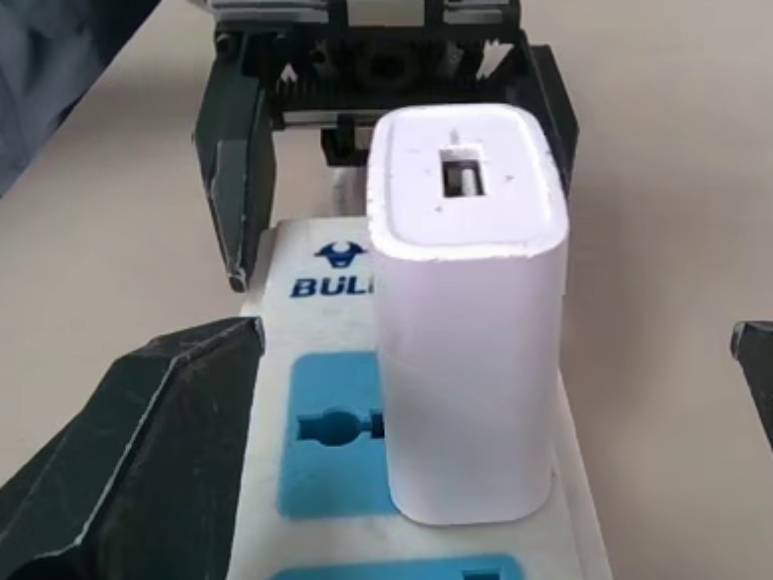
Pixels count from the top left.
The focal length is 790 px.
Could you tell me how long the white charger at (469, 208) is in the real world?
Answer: 6.0cm
